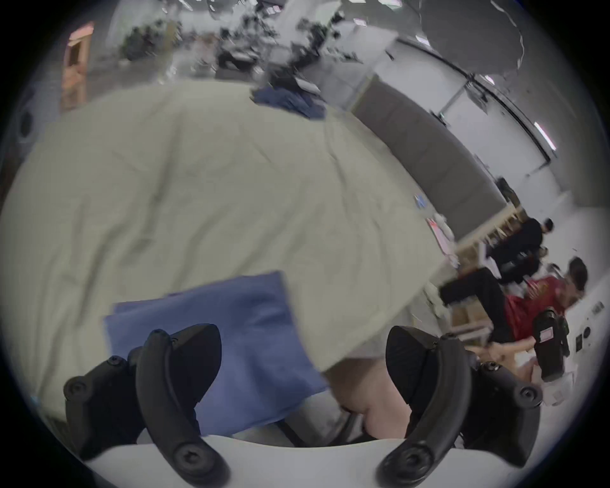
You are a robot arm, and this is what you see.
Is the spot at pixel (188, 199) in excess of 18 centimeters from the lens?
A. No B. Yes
B. Yes
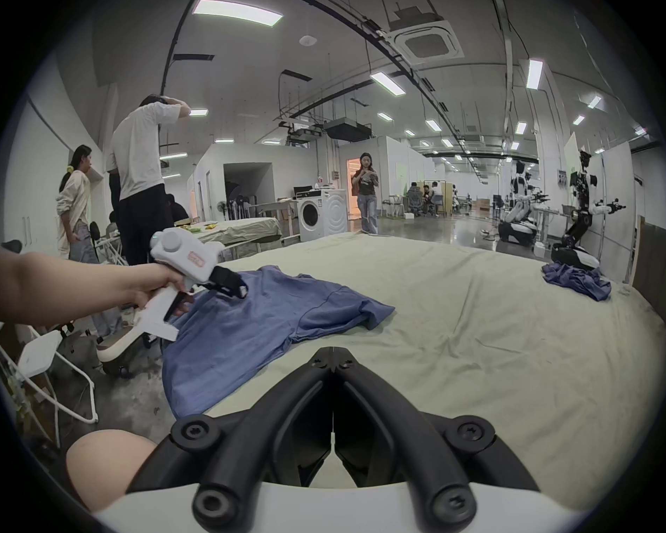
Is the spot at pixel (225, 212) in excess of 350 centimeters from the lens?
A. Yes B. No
A. Yes
